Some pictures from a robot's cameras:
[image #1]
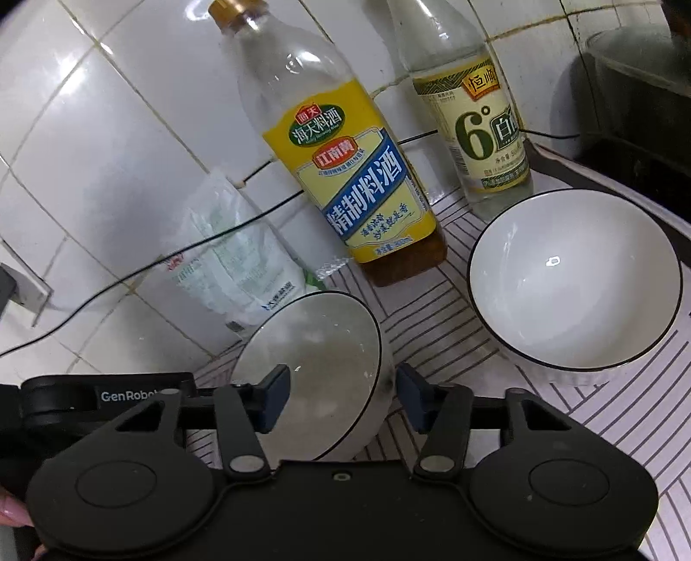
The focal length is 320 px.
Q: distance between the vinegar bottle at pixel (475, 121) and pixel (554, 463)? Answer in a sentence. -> That's roughly 21.5 centimetres.
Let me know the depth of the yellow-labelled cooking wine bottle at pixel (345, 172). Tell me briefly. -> Estimated at 20.1 centimetres.
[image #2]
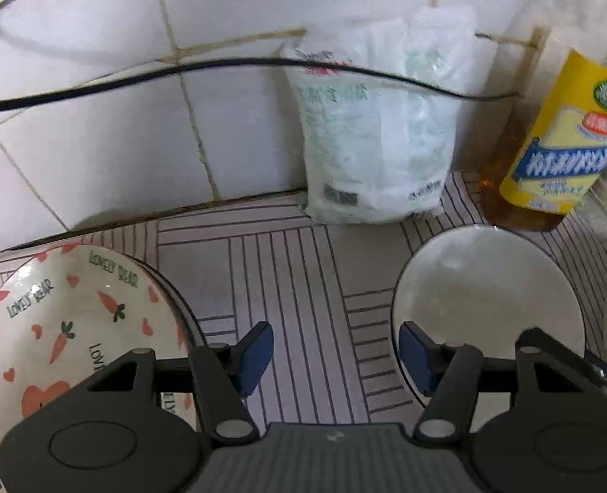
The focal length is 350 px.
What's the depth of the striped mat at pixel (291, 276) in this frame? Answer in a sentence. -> The camera is 23.2 centimetres from the striped mat at pixel (291, 276).
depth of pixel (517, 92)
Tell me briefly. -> 19.6 centimetres from the camera.
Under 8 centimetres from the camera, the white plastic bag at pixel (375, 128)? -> No.
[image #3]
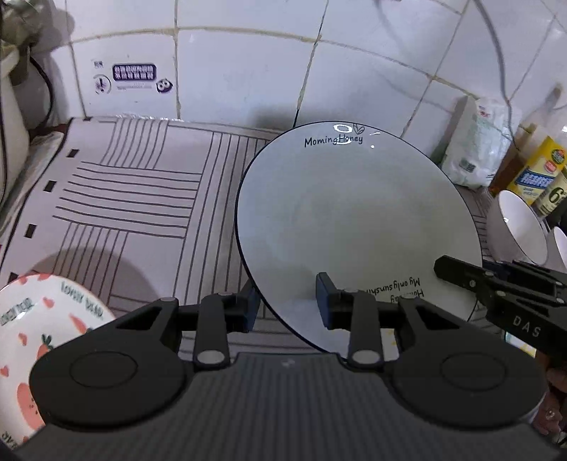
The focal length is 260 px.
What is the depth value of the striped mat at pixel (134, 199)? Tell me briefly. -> About 22.4 centimetres from the camera.
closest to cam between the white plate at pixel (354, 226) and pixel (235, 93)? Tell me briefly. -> The white plate at pixel (354, 226).
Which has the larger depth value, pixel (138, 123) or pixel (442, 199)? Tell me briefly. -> Farther: pixel (138, 123)
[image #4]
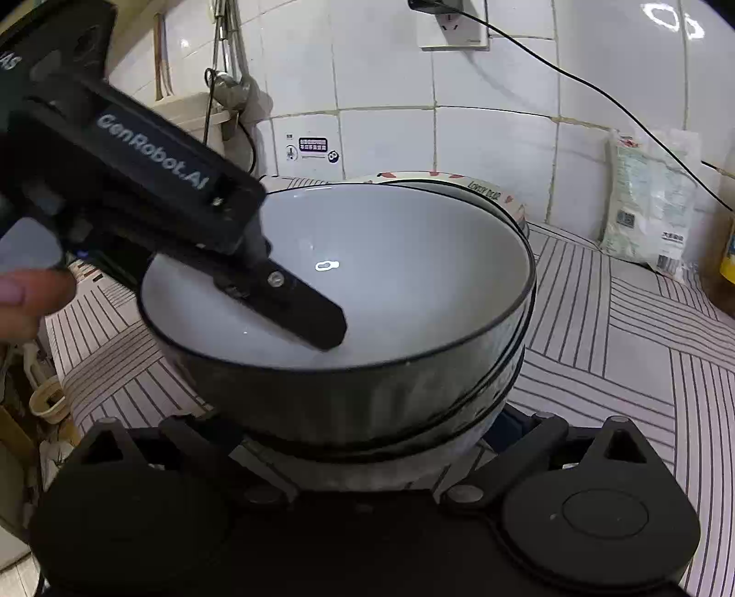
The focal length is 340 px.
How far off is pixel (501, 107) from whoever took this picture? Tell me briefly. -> Approximately 30.8 centimetres.
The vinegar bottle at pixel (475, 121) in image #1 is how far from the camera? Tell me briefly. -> Around 18.6 centimetres.
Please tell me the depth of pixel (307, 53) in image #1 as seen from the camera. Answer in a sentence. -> Pixel (307, 53) in image #1 sits about 16.2 centimetres away.
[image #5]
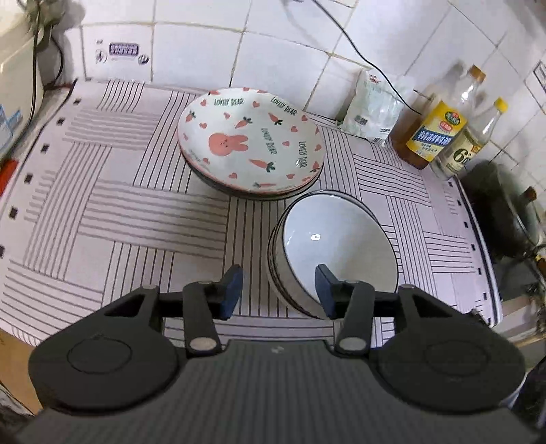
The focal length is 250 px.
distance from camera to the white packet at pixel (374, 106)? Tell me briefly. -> About 39.1 centimetres from the camera.
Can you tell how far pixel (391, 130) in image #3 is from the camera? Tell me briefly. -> 32.5 centimetres, roughly.
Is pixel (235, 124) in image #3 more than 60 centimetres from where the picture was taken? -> No.
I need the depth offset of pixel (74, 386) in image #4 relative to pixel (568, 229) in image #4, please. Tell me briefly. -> Just about -14.8 centimetres.
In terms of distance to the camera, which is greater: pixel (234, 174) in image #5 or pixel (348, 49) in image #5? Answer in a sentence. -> Pixel (348, 49) in image #5 is further away.
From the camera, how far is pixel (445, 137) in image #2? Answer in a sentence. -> The camera is 18.5 centimetres from pixel (445, 137) in image #2.
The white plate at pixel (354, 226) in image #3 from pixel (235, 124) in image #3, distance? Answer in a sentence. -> I'd say 20.9 centimetres.
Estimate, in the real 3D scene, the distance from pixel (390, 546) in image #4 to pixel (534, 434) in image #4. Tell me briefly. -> Roughly 5.1 centimetres in a straight line.
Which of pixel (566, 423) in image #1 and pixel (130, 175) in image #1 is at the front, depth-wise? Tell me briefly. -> Pixel (566, 423) in image #1, I think.
